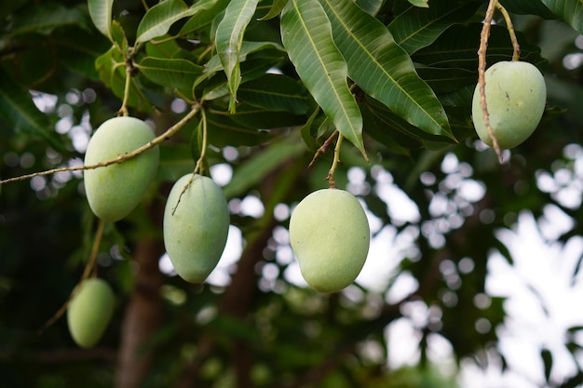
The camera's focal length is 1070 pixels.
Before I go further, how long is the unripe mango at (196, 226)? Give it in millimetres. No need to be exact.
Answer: about 105 mm
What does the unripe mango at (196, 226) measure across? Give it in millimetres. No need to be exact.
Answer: about 64 mm
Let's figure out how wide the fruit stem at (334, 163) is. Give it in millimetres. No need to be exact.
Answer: about 6 mm
